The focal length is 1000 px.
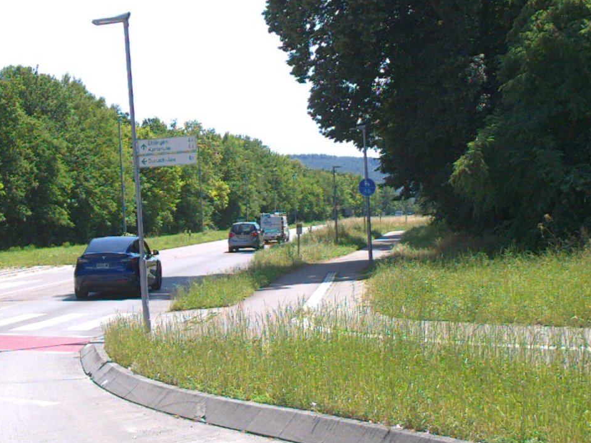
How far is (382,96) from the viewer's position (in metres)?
43.1

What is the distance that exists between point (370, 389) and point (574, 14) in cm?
2355

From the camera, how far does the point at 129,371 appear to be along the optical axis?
10462 millimetres

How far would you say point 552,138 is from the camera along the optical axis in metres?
29.2

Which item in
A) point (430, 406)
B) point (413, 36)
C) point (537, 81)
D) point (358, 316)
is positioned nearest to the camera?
point (430, 406)

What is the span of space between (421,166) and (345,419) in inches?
1296

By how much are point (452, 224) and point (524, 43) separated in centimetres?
1625

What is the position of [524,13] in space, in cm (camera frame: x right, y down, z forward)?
(654, -569, 2944)

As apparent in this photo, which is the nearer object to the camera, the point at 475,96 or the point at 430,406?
the point at 430,406

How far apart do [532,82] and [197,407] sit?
21900 millimetres

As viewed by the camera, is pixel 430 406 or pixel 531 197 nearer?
pixel 430 406

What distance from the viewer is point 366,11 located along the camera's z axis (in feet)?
113

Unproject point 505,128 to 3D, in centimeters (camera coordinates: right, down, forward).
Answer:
(580, -246, 2850)

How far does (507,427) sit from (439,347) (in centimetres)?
218

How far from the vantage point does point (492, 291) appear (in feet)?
57.3

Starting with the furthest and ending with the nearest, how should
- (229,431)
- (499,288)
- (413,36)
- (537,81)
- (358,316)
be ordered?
1. (413,36)
2. (537,81)
3. (499,288)
4. (358,316)
5. (229,431)

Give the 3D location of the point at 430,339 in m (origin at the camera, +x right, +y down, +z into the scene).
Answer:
(1.21, 1.01, 9.11)

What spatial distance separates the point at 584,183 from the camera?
88.3ft

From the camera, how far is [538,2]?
2976 cm

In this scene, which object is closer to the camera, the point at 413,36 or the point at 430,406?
the point at 430,406

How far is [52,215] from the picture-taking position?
254 feet

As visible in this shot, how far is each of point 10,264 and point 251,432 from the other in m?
40.7

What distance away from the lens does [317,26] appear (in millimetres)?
37691
